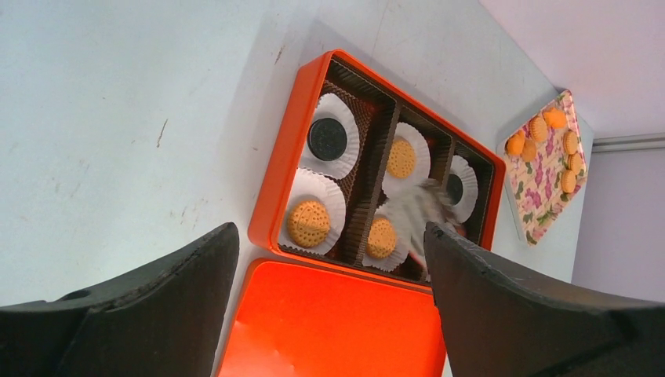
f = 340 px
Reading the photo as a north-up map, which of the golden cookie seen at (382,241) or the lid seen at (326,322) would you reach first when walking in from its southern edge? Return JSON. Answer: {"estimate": "the lid"}
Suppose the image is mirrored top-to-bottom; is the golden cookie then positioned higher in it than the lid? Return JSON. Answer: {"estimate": "no"}
